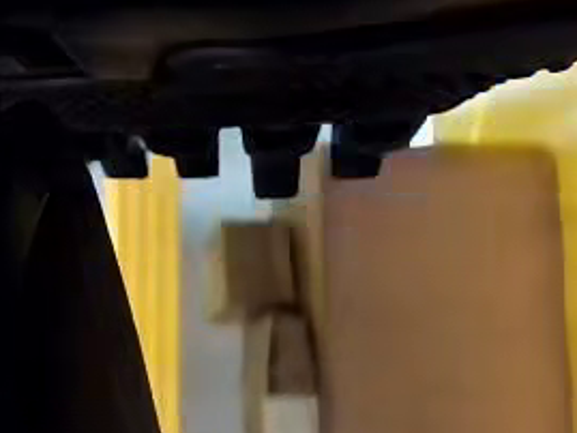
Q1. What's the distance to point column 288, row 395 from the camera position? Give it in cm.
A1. 75.0 cm

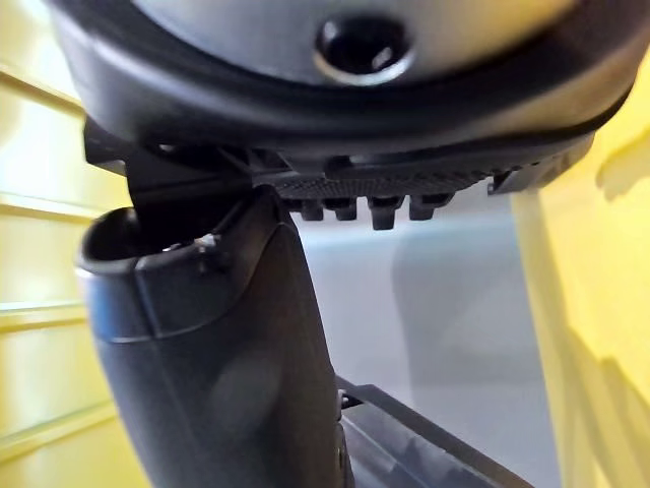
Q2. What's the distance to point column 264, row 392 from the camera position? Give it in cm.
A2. 6.2 cm

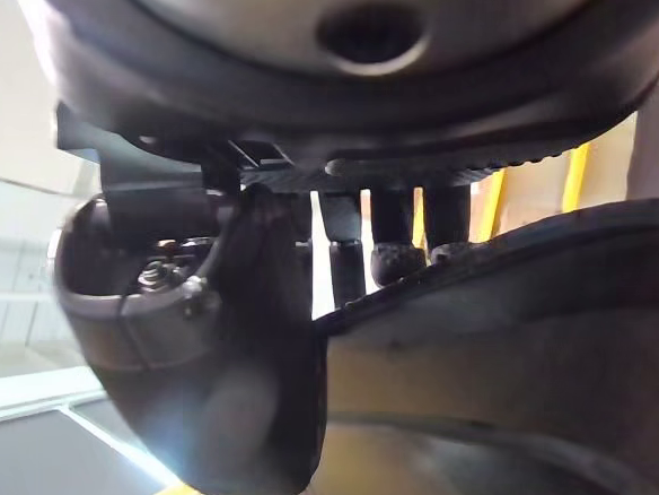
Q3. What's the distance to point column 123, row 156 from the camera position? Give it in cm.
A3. 6.2 cm

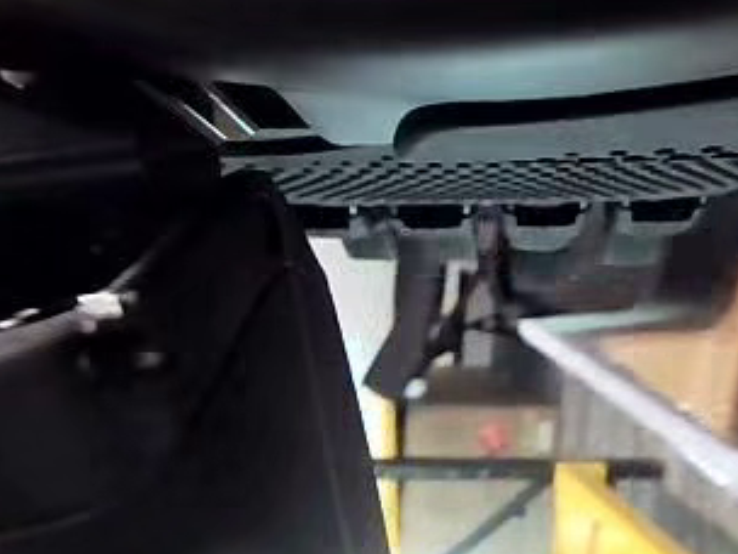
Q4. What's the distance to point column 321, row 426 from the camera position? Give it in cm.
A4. 6.8 cm

